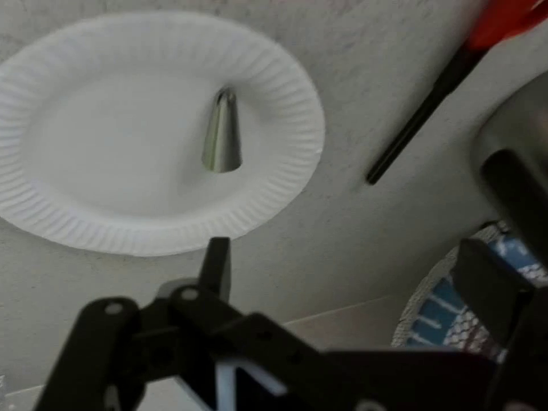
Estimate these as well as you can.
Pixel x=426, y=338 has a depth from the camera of 49.8 cm.
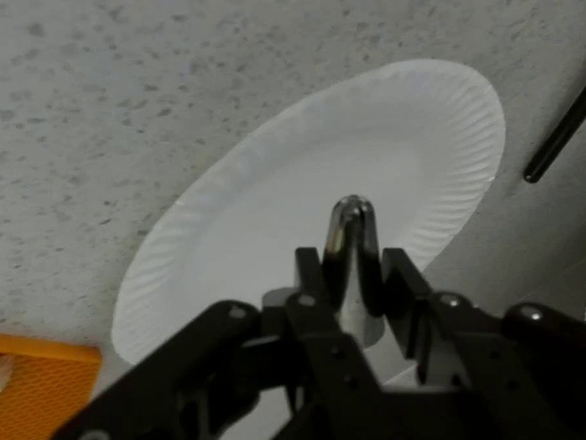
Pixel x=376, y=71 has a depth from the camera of 18.2 cm.
